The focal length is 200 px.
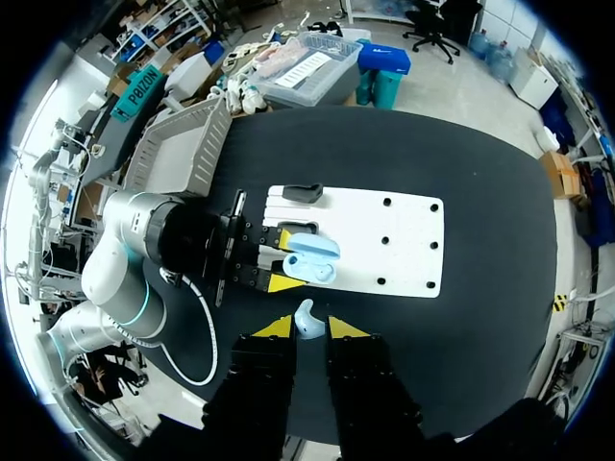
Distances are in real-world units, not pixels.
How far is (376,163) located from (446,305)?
0.877 feet

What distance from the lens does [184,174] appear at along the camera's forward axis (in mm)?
420

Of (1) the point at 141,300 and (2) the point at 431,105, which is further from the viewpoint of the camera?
(2) the point at 431,105

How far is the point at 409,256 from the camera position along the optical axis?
0.924ft

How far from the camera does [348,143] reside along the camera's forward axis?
336mm

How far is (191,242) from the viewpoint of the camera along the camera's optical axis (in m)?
0.173

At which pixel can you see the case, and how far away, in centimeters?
(309, 258), 18.5 centimeters

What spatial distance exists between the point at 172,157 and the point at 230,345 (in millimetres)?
523

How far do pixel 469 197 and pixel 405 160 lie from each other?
0.451ft

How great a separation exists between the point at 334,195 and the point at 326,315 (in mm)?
192

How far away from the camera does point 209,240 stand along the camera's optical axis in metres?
0.202

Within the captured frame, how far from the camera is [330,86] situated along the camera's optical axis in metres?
0.512

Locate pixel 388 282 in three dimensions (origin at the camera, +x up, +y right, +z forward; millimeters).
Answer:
(-62, 115, 284)

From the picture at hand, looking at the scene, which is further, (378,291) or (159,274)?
(159,274)

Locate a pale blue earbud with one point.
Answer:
(307, 317)

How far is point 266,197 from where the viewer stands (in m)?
0.354

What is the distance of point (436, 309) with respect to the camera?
0.266 meters

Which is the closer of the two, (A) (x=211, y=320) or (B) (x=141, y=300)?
(B) (x=141, y=300)

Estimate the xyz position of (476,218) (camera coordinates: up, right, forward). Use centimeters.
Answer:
(4.0, 28.8, 26.8)
